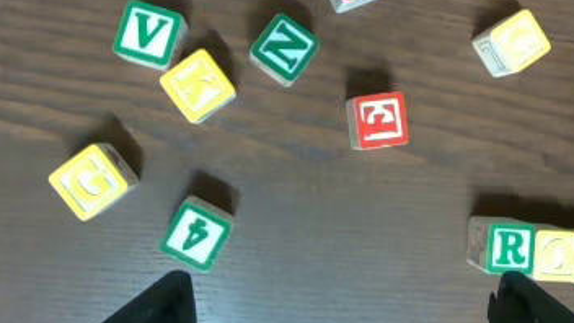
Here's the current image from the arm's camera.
How do I get the red-lettered cube at 377,115 to the location of the yellow block at 196,84? Answer in camera directions: left/right, up/down, forward/back. In inches, please. Use signs: + is left and up and forward.
Answer:
(3.9, 0.7, -0.6)
Does the red-lettered cube at 377,115 stay within the width that fits between gripper fingers opened to 3 inches?
Answer:
yep
